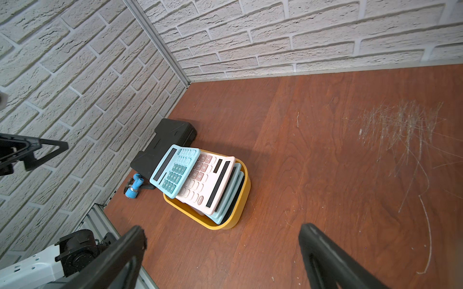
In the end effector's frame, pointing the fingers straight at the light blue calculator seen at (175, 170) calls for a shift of 12.0 centimetres to the left and 14.8 centimetres down.
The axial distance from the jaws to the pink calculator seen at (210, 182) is 21.5 centimetres.
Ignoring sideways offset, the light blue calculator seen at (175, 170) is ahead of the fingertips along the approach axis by 26.4 centimetres.
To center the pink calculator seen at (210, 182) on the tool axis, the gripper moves 3.1 centimetres to the left and 14.3 centimetres down.
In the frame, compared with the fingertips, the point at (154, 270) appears lower.
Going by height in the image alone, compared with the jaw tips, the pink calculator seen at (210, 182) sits higher.
